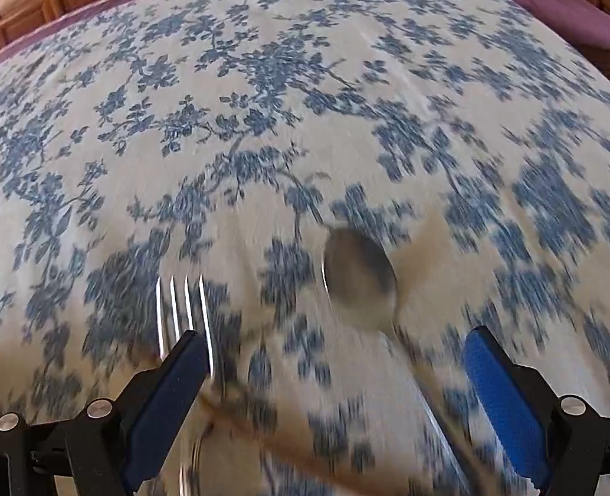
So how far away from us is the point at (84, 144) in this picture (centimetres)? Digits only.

22.1

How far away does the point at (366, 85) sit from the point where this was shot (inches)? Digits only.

9.0

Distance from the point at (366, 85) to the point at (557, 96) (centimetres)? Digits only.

16.2

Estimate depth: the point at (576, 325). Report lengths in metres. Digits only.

0.133

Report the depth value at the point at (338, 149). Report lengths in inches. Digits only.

7.7

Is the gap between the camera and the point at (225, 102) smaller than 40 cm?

Yes.

